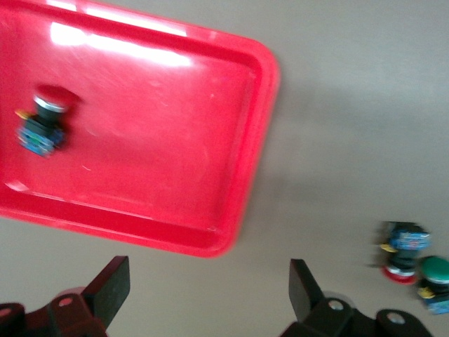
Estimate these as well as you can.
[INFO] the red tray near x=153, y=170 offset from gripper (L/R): left by 8.3cm
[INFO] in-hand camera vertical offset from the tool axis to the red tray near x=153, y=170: up by 4.8cm
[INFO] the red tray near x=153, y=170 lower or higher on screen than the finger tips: higher
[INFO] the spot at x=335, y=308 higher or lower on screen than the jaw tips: lower
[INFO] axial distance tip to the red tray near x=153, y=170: 18.5cm
